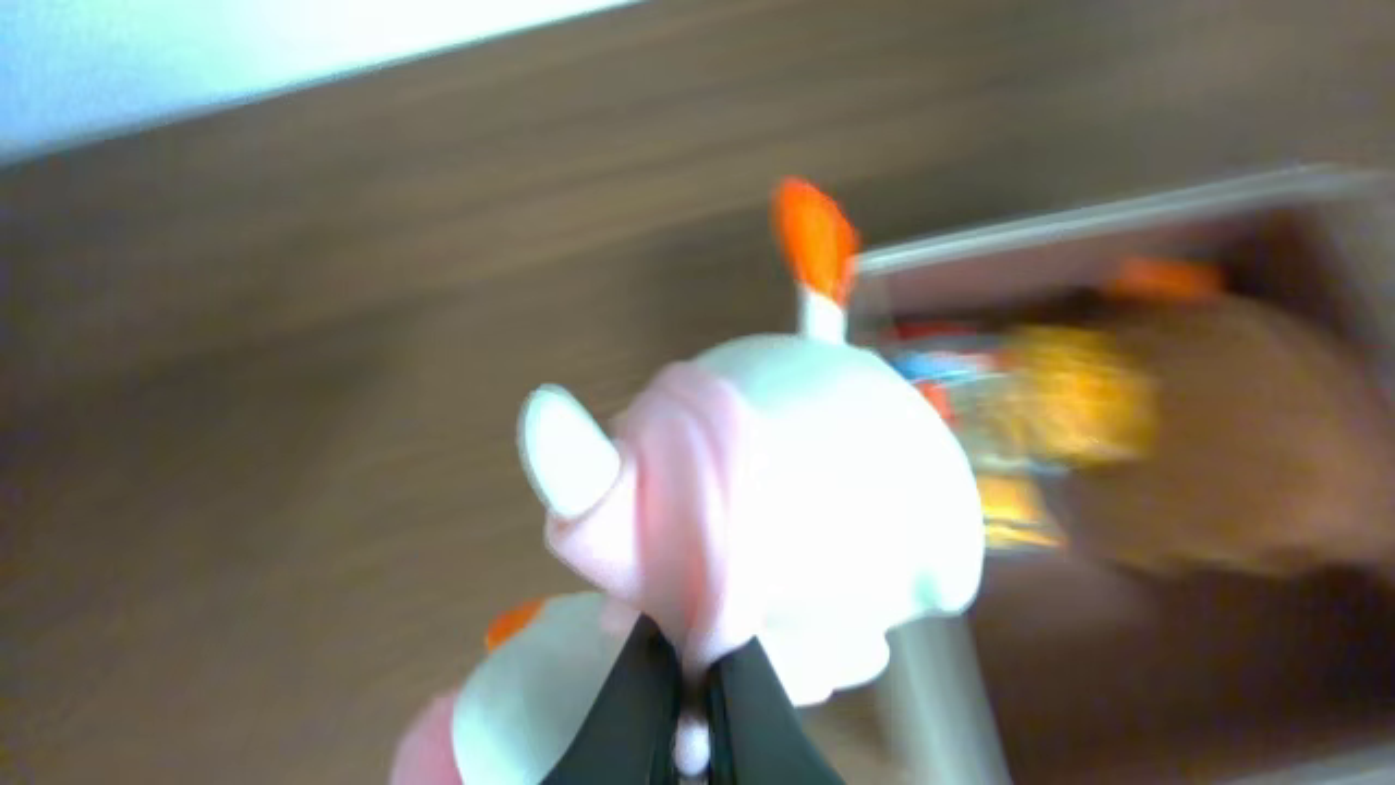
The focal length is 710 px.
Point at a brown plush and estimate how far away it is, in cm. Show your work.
Position in the image: (1256, 493)
Opposite edges: (1231, 297), (1231, 568)
Apparent size = 568 - 297 = 271 px
Real size ≈ 10.2 cm
Distance = focal length * real size / apparent size = 710 * 10.2 / 271 = 26.7 cm
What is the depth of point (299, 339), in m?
0.360
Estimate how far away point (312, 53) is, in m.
0.386
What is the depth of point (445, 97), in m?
0.400
